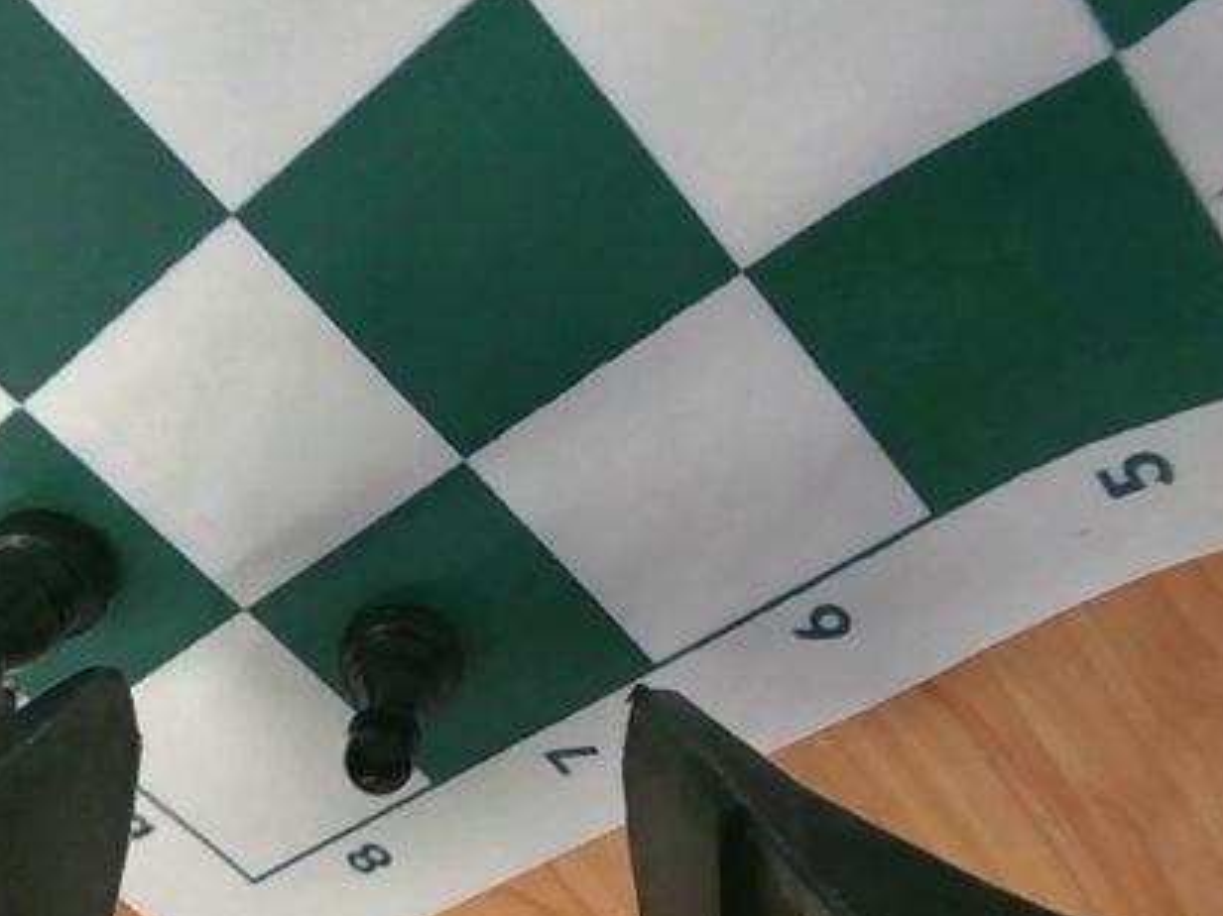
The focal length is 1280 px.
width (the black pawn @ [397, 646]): 12 millimeters
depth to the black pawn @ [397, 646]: 157 millimeters
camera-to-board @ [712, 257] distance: 128 millimeters
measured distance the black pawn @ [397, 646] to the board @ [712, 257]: 60 millimeters
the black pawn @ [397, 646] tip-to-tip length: 21 millimeters
